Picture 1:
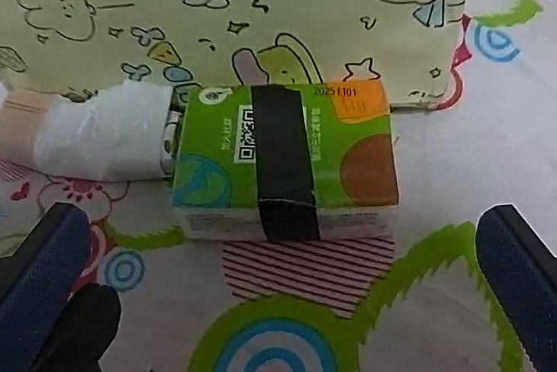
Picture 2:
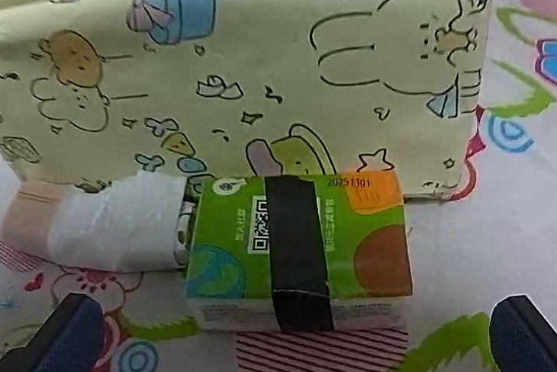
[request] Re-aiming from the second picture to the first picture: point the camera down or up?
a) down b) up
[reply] a
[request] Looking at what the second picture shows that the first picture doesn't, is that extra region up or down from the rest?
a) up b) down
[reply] a
